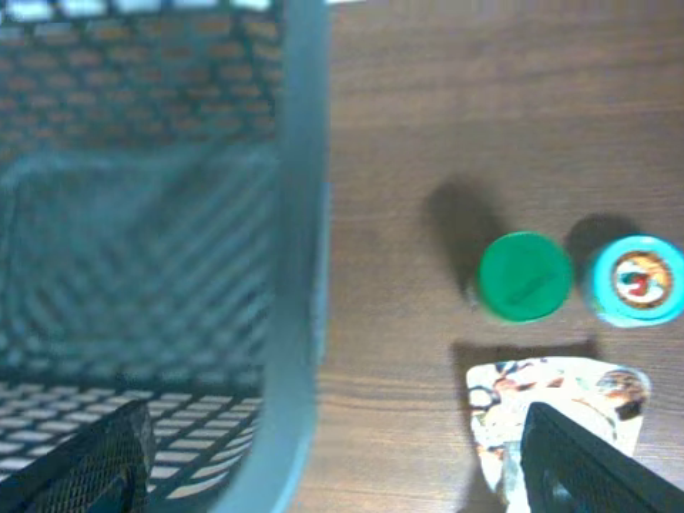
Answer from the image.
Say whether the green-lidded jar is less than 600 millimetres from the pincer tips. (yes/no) Yes
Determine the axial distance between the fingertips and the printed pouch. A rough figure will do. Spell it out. Two hundred thirty-six millimetres
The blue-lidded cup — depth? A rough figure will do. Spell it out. Three hundred seventy-one millimetres
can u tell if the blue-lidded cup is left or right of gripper Right
